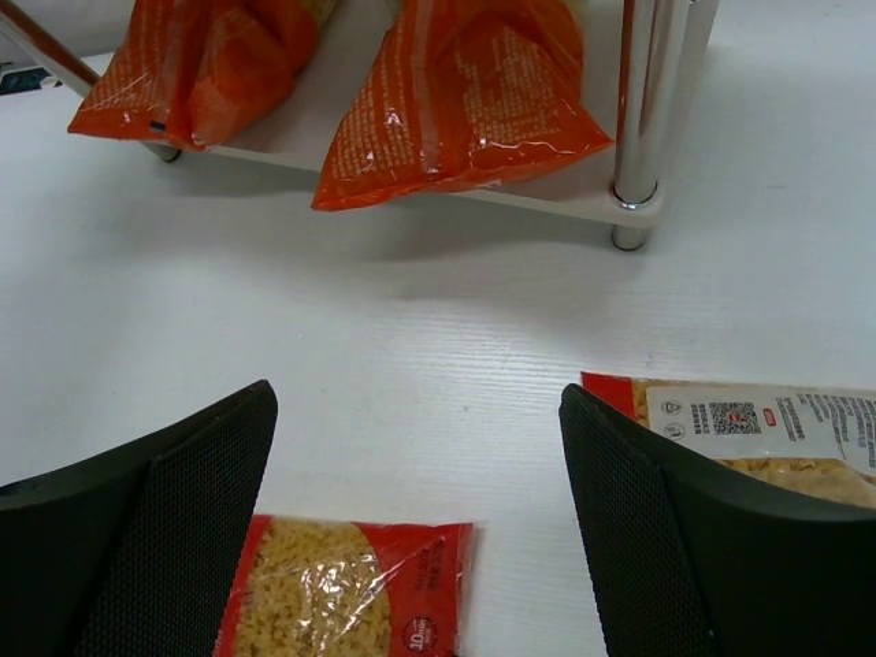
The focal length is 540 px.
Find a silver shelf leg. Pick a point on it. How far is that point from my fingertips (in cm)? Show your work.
Where the fingertips would meet: pixel (415, 396), depth ≈ 14.9 cm
Silver shelf leg: pixel (654, 23), depth ≈ 22.1 cm
Forward = object depth − fingertip depth = 22.1 − 14.9 = 7.2 cm
Right of the fingertips ≈ 9.6 cm
Down from the fingertips ≈ -14.7 cm
Total distance = √(forward² + right² + down²) = √(7.2² + 9.6² + (-14.7)²) = 19.0 cm
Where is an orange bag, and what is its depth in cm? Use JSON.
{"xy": [467, 103], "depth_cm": 31.5}
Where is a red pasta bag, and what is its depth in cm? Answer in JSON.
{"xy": [323, 589], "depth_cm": 34.3}
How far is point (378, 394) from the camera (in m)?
0.41
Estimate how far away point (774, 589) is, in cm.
5.7
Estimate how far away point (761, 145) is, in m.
0.39
